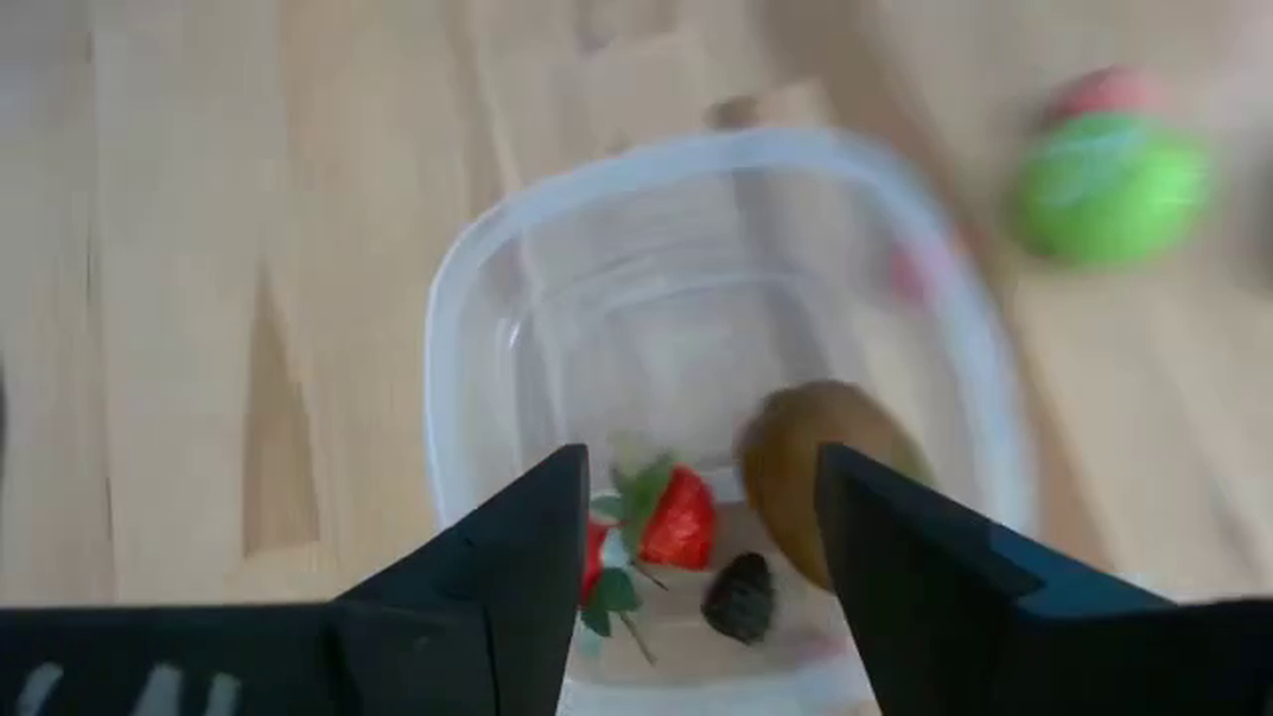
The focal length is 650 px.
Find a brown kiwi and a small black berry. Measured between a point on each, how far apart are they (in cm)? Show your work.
Brown kiwi: at (824, 410), depth: about 19.2 cm
Small black berry: at (740, 593), depth: about 21.1 cm
Offset in the image plane: about 6.5 cm
Depth offset = 21.1 - 19.2 = 1.9 cm
Distance = sqrt(offset in the image plane^2 + depth offset^2) = sqrt(6.5^2 + 1.9^2) = 6.8 cm
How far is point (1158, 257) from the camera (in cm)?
23.4
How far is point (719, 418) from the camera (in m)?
0.234
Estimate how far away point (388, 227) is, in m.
0.261
